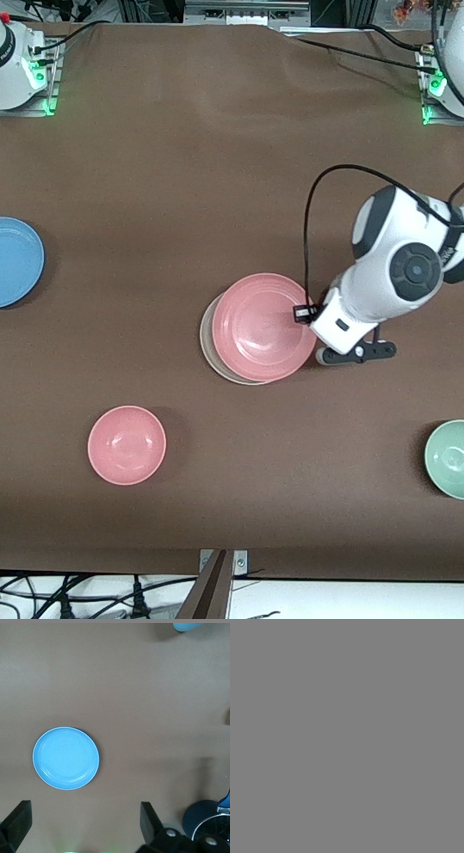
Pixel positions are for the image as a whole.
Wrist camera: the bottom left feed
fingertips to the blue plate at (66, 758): 41.8 cm
